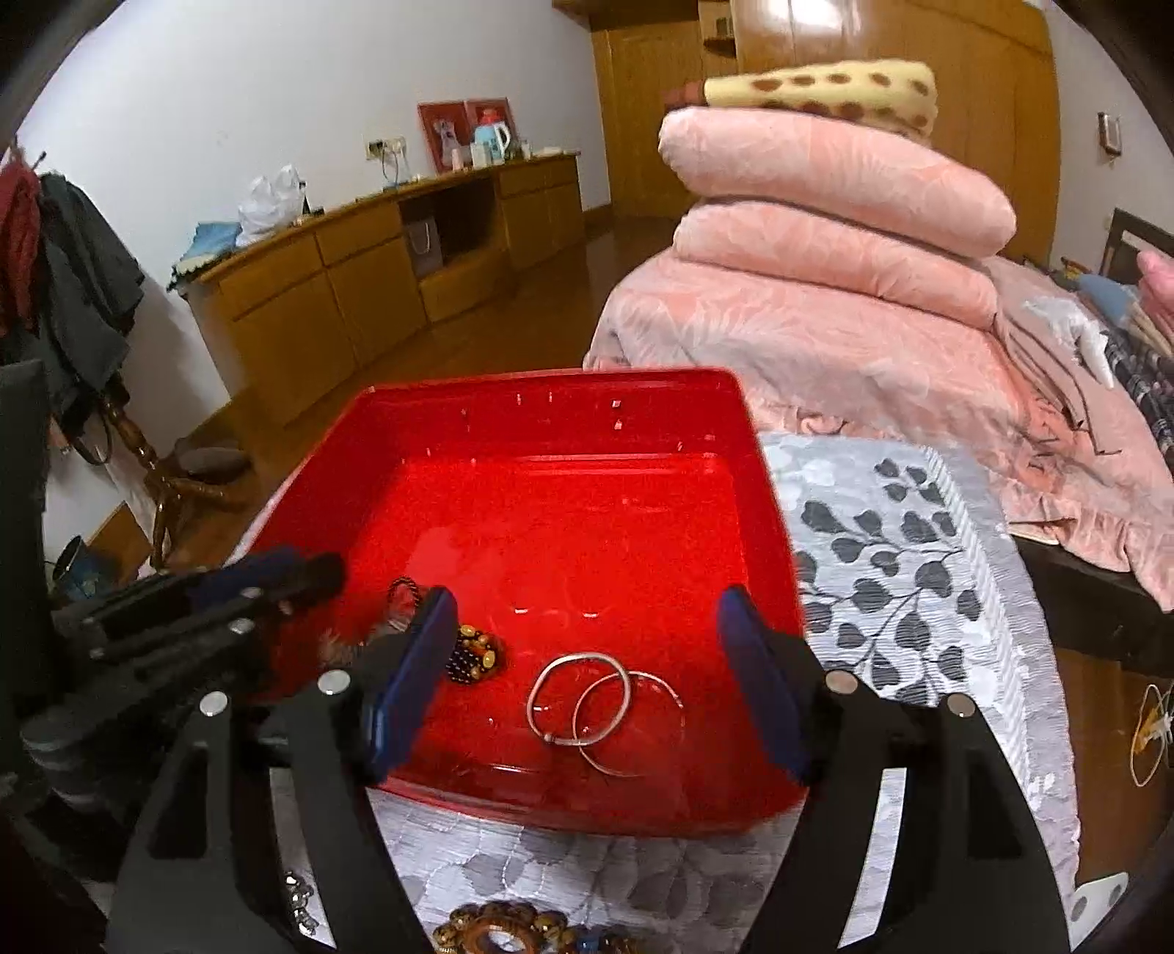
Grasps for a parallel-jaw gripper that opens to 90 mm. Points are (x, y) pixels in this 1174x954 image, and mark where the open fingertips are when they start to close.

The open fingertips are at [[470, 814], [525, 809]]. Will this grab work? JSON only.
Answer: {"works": false, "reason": "too_narrow"}

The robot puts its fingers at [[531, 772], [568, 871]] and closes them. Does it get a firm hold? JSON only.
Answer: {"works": true}

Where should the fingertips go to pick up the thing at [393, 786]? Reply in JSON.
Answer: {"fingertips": [[591, 789], [597, 860]]}

